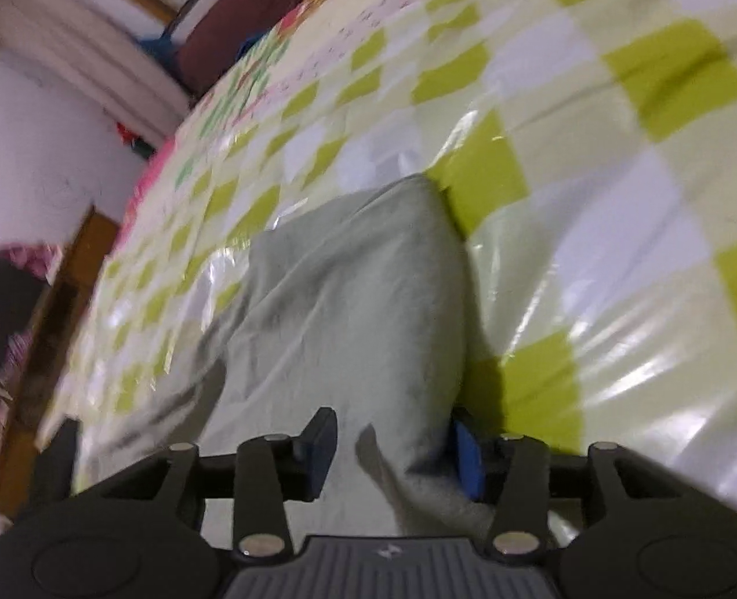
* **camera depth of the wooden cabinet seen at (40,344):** 141.1 cm.
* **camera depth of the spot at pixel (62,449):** 57.1 cm.
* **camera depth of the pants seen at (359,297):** 17.4 cm.
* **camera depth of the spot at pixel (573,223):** 14.2 cm.
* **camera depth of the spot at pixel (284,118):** 49.1 cm.
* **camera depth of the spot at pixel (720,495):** 7.0 cm.
